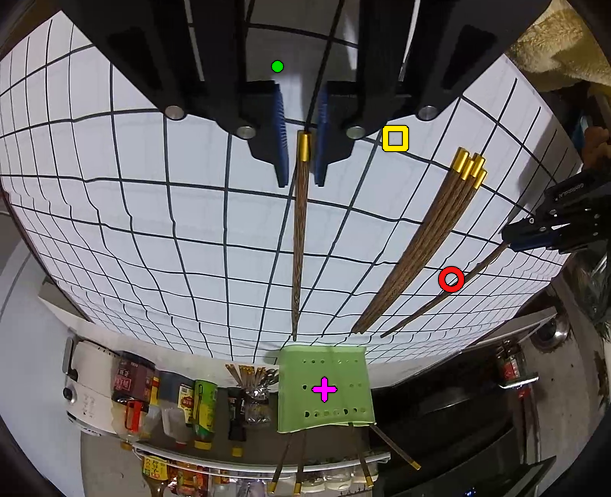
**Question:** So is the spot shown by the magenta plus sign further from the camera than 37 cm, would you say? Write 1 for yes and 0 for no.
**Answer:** 0

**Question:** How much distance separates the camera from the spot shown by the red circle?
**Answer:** It's about 22.3 cm away.

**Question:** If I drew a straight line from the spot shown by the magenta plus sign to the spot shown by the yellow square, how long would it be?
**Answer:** Just about 32.5 cm.

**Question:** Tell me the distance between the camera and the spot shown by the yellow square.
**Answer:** That's 11.8 cm.

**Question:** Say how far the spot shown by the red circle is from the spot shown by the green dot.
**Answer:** Around 25.8 cm.

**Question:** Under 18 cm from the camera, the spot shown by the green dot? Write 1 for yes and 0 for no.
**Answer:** 1

